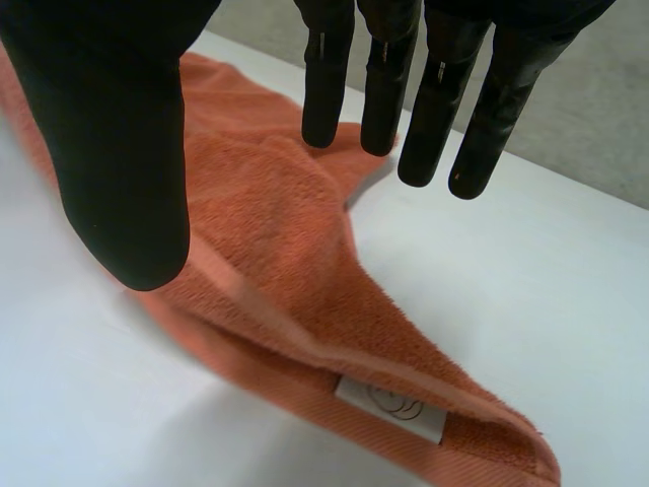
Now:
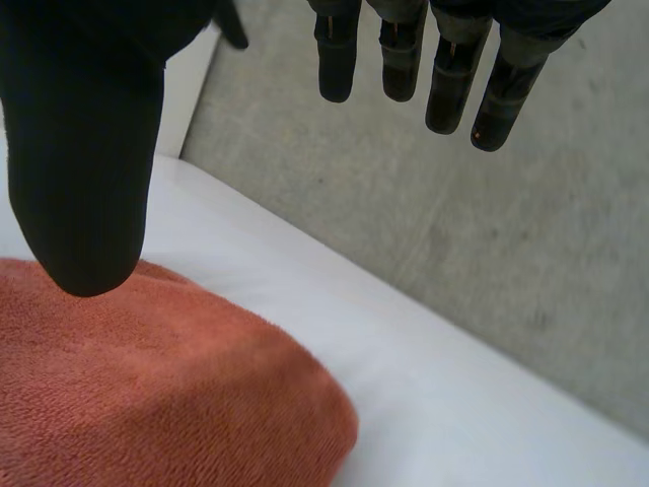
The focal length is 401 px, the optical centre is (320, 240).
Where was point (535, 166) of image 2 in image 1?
out of view
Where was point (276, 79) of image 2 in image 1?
out of view
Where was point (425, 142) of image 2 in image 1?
out of view
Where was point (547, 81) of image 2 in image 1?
out of view
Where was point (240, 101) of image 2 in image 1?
out of view
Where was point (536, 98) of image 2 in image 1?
out of view
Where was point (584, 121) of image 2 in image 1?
out of view
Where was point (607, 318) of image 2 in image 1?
[543, 78]
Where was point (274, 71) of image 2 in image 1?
out of view
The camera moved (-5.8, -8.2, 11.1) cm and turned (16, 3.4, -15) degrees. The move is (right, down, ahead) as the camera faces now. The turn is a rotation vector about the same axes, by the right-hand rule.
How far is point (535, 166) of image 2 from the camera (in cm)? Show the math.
Match in image 1: out of view, so can't triangulate
Depth ~ 56.5 cm
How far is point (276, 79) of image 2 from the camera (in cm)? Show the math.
Match in image 1: out of view, so can't triangulate
Depth ~ 82.6 cm
